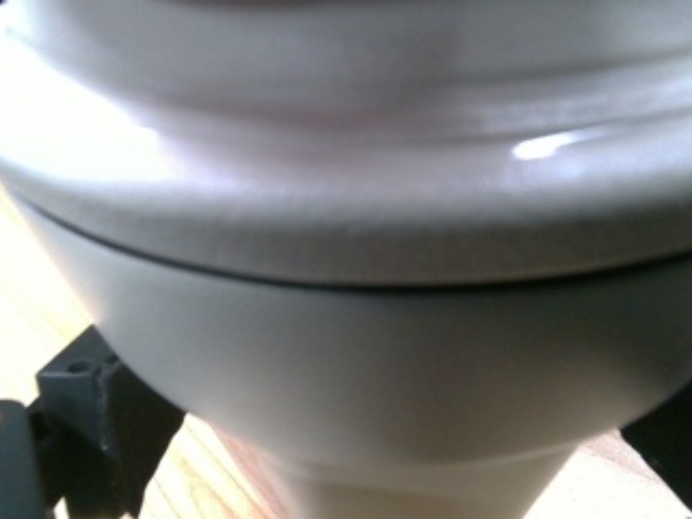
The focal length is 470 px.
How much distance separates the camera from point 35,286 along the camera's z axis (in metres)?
0.216

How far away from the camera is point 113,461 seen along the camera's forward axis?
0.066 m

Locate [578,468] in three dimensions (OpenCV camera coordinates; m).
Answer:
(0.073, 0.066, 0.148)

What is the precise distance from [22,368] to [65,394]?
151 millimetres

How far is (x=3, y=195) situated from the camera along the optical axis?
0.882 ft

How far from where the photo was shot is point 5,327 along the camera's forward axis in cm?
19.9

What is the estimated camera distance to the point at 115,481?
0.220ft

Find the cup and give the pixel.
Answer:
(375,357)

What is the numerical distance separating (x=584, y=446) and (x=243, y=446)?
0.370 feet

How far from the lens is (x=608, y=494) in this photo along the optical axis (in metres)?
0.142

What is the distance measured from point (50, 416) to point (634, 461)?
163mm

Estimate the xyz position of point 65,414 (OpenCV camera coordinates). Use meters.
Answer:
(-0.039, 0.022, 0.065)

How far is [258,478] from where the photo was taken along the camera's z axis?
0.150 m

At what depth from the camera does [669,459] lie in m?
0.074
